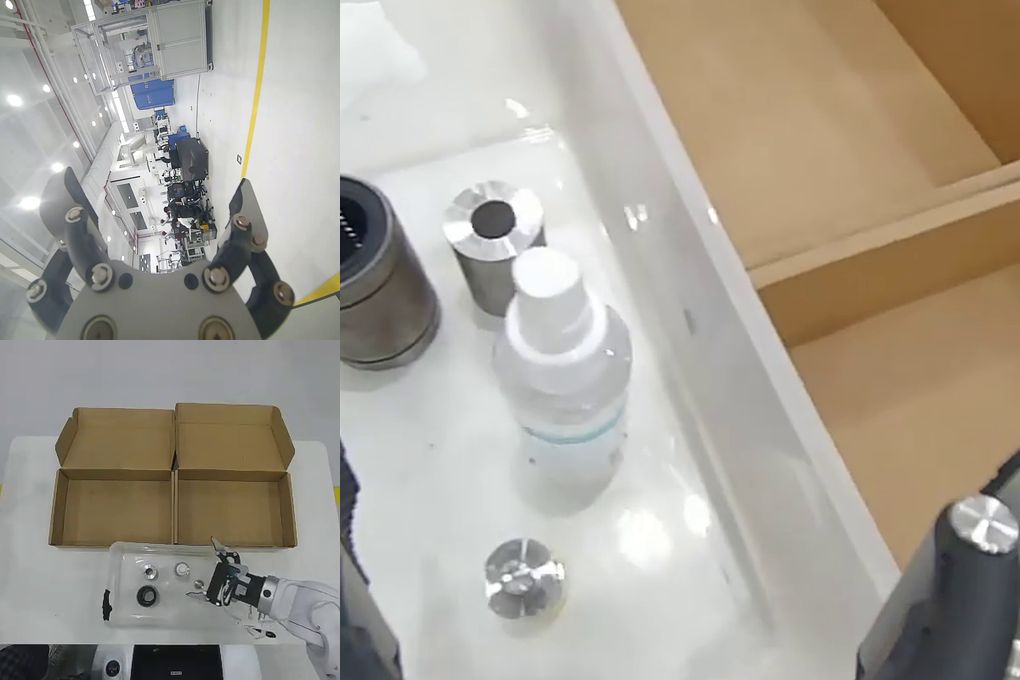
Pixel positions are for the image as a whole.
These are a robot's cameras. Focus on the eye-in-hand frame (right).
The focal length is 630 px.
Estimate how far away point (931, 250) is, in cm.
25.4
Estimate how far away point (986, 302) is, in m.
0.299
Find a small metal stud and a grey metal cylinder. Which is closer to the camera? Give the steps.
Small metal stud: at (522, 582), depth ≈ 19.6 cm
Grey metal cylinder: at (493, 244), depth ≈ 24.0 cm
Comparison: 19.6 < 24.0
Closer: small metal stud
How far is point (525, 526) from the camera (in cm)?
24.9
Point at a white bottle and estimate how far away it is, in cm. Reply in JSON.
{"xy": [562, 373], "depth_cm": 17.3}
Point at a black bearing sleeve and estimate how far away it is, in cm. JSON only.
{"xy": [341, 269], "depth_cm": 21.4}
